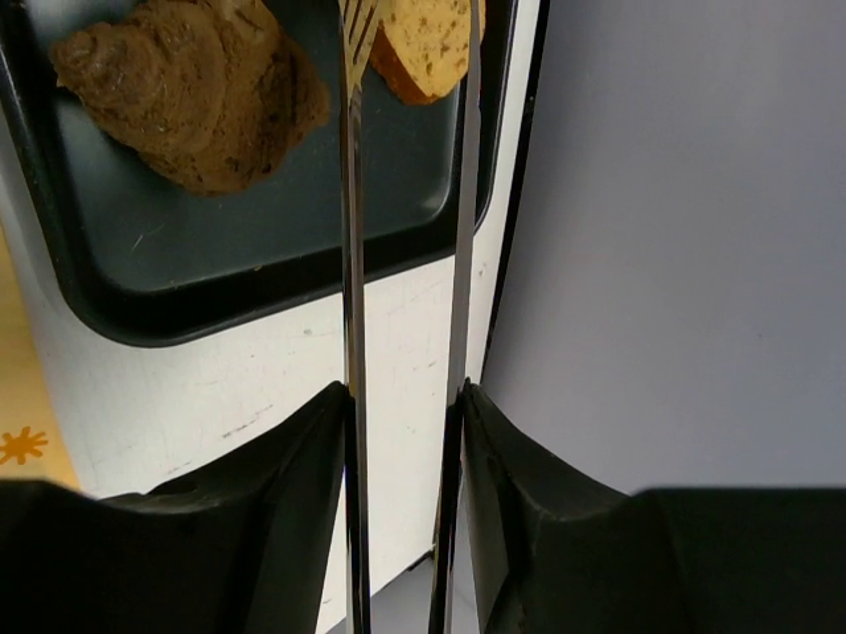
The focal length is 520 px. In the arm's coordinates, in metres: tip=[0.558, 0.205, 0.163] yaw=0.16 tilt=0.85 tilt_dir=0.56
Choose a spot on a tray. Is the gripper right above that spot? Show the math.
Tray: at (160, 264)
Spot straight below the gripper: (185, 241)
Offset right in the image ~ -0.012 m
Offset up in the image ~ -0.007 m
Image right, in the arm's axes = (cos(yaw), sin(yaw)) = (cos(0.16), sin(0.16)) = (0.987, 0.159)
Image up, in the arm's axes = (-sin(yaw), cos(yaw)) = (-0.159, 0.987)
Move = offset right * image right + offset up * image up = -0.012 * (0.987, 0.159) + (-0.007) * (-0.159, 0.987) = (-0.011, -0.009) m
Goal = tip + move = (0.558, 0.205) + (-0.011, -0.009) = (0.547, 0.196) m
Distance to move = sqrt((-0.011)**2 + (-0.009)**2) = 0.014 m
Lined up (within 0.02 m)? 0.014 < 0.02, so yes
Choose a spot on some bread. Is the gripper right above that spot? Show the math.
Bread: at (421, 45)
Spot straight below the gripper: (185, 241)
Offset right in the image ~ 0.121 m
Offset up in the image ~ 0.072 m
Image right, in the arm's axes = (cos(yaw), sin(yaw)) = (cos(0.16), sin(0.16)) = (0.987, 0.159)
Image up, in the arm's axes = (-sin(yaw), cos(yaw)) = (-0.159, 0.987)
Move = offset right * image right + offset up * image up = 0.121 * (0.987, 0.159) + 0.072 * (-0.159, 0.987) = (0.108, 0.090) m
Goal = tip + move = (0.558, 0.205) + (0.108, 0.090) = (0.666, 0.295) m
Distance to move = sqrt(0.108**2 + 0.090**2) = 0.141 m
Lined up (within 0.02 m)? 0.141 >= 0.02, so no
